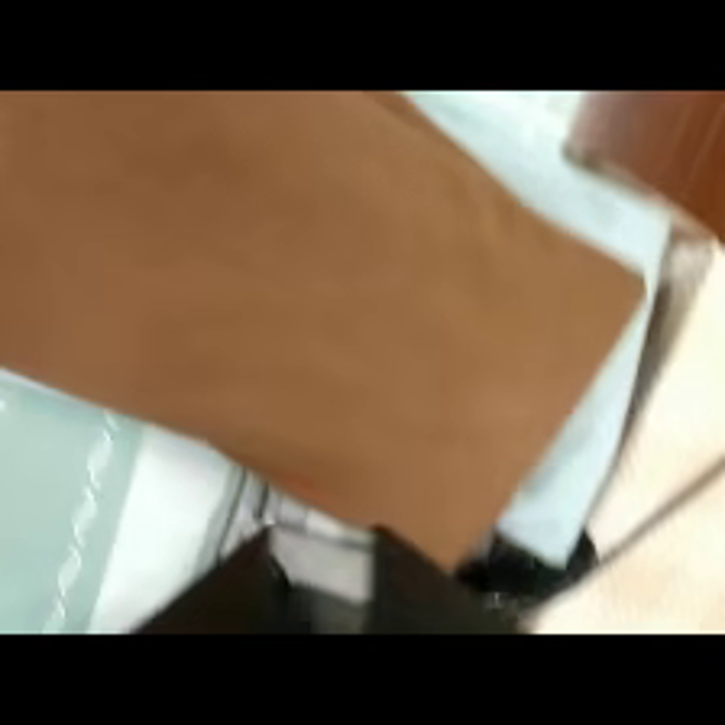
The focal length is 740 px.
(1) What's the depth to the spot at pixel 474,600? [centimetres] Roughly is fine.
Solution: 15 centimetres
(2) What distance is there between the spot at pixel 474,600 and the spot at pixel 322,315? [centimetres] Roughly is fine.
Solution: 18 centimetres
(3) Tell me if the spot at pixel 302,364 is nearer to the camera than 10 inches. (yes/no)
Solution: no
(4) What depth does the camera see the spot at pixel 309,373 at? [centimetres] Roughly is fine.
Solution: 31 centimetres
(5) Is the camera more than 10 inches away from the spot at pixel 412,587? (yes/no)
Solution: no
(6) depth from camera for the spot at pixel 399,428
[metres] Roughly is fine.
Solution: 0.32 metres
